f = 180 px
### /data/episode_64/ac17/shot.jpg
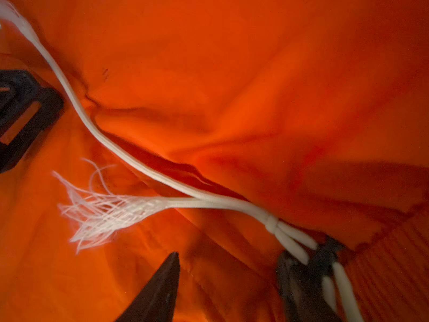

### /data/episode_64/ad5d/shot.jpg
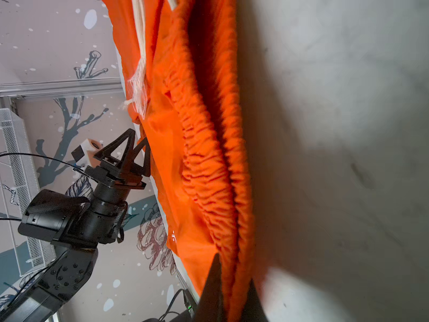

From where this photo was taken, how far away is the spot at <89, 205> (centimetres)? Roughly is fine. 35
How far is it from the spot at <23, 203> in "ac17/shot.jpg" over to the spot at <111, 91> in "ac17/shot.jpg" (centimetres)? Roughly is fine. 12
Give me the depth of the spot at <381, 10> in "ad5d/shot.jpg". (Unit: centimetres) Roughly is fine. 4
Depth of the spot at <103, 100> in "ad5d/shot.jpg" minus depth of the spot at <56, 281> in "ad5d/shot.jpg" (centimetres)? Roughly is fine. 46
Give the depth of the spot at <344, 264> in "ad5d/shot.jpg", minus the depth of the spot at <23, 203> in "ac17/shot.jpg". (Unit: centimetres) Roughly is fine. -11
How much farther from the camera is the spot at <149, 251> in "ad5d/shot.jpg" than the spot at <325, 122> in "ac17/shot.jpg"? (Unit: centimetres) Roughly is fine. 65
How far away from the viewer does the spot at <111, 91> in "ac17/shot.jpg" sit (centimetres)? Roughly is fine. 14
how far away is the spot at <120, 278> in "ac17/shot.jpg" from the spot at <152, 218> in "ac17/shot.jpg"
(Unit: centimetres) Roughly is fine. 4
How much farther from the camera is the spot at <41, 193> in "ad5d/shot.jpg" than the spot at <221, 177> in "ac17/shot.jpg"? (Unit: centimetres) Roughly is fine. 23
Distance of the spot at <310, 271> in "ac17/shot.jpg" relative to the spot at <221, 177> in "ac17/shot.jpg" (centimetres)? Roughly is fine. 6
